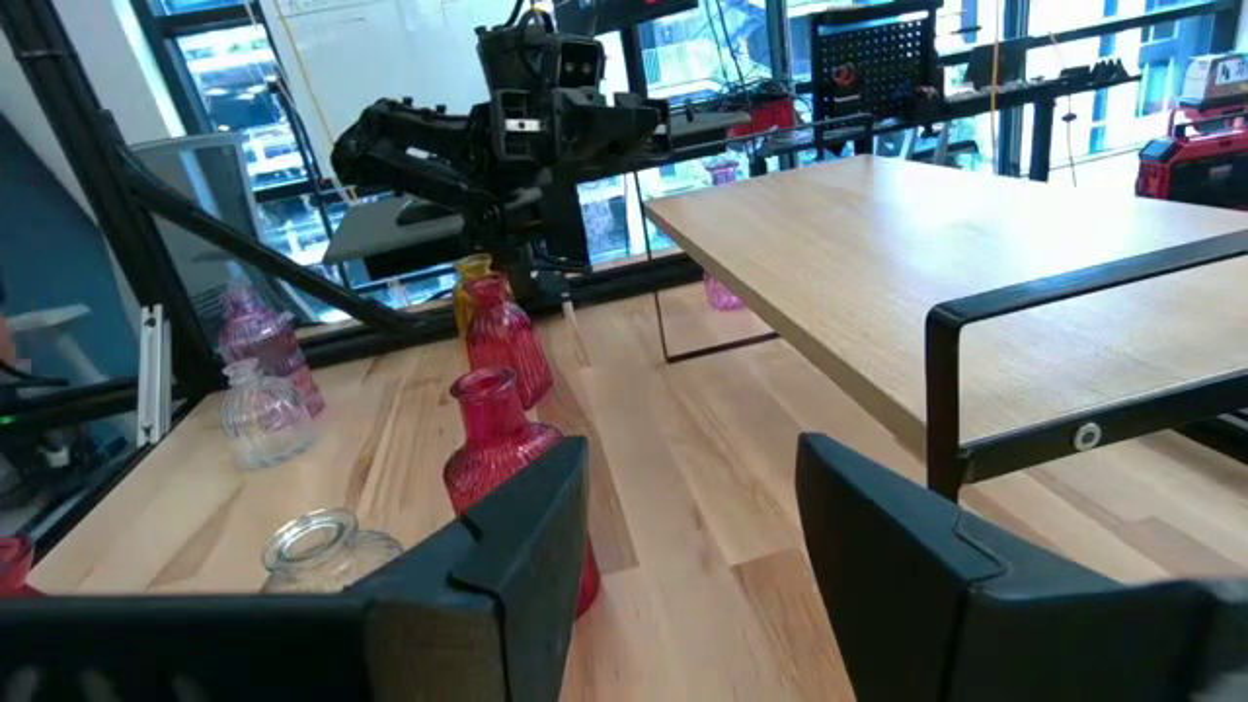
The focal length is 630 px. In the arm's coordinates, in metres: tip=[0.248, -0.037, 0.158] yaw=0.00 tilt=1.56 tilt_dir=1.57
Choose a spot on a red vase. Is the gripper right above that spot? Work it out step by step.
Red vase: at (504, 348)
Going straight down, the gripper lands: below the image
Gap right in the image ≈ -0.141 m
Gap up in the image ≈ 0.391 m
Image right, in the arm's axes = (cos(yaw), sin(yaw)) = (cos(0.00), sin(0.00)) = (1.000, 0.000)
Image up, in the arm's axes = (-sin(yaw), cos(yaw)) = (0.000, 1.000)
Move = gap right * image right + gap up * image up = -0.141 * (1.000, 0.000) + 0.391 * (0.000, 1.000) = (-0.141, 0.391) m
New position = tip + move = (0.248, -0.037) + (-0.141, 0.391) = (0.107, 0.354) m
Distance to move = sqrt((-0.141)^2 + 0.391^2) = 0.416 m
Lined up (within 0.02 m)? 0.416 >= 0.02, so no
